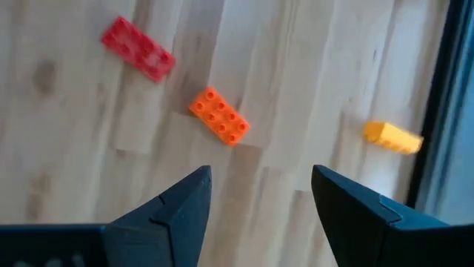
Q1. how much sideways and how much vertical for the gripper to target the red block at pixel (124,38)
[A] right 12.2 cm; down 6.2 cm [B] right 12.2 cm; up 6.2 cm [C] left 12.2 cm; up 6.2 cm [D] left 12.2 cm; down 6.2 cm
A1. [C]

Q2. Along the approach direction, how far is the orange-yellow block at pixel (382,133) past the fingertips?
[A] 13.1 cm [B] 9.2 cm [C] 26.2 cm [D] 18.5 cm
A2. [D]

Q3. What forward advance puts the fingertips level with the red block at pixel (124,38)?
[A] 3.1 cm [B] 14.7 cm [C] 32.2 cm [D] 6.7 cm
A3. [B]

Q4. Determine if the end effector, advanced 8.7 cm along its pointing direction, would still be short of the orange block at pixel (209,107).
[A] No [B] Yes
A4. [B]

